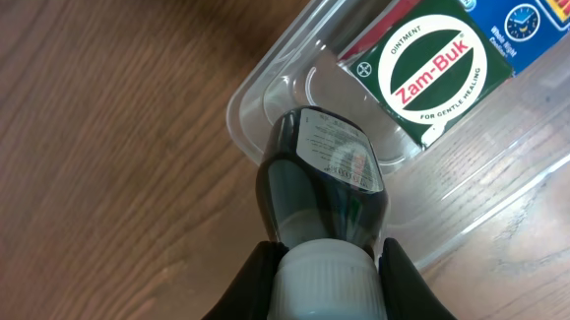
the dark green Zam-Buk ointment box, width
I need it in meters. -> About 0.060 meters across.
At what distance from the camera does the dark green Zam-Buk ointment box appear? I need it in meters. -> About 0.164 meters.
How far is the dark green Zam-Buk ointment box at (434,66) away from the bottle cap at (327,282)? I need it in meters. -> That's roughly 0.133 meters.
